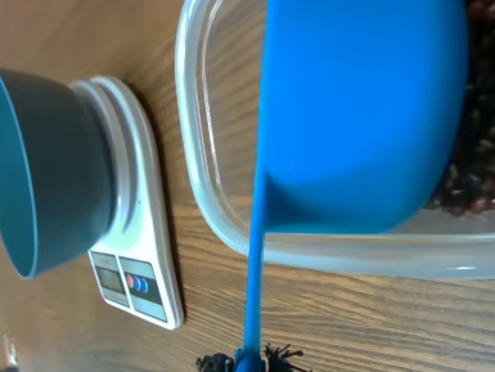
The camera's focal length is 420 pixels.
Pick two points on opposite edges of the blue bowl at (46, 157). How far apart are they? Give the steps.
True size ≈ 13.7 cm
Edges: (32, 77), (63, 263)
Size in pixels = sqrt((63 - 32)^2 + (263 - 77)^2) = 189 px
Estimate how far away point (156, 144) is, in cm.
33.9
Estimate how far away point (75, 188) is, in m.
0.291
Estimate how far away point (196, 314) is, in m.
0.348
